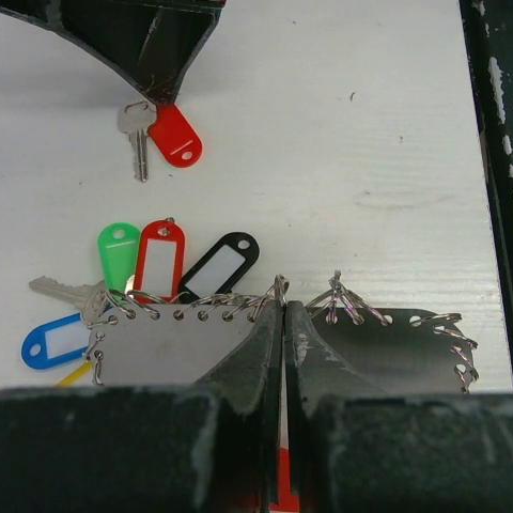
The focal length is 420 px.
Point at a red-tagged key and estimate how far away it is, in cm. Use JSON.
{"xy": [161, 243], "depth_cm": 21.1}
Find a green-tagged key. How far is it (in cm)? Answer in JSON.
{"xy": [119, 239], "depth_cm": 21.3}
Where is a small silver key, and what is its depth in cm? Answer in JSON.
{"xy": [136, 117], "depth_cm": 24.1}
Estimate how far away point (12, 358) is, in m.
0.20
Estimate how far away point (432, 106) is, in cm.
24.2
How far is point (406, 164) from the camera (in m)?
0.23
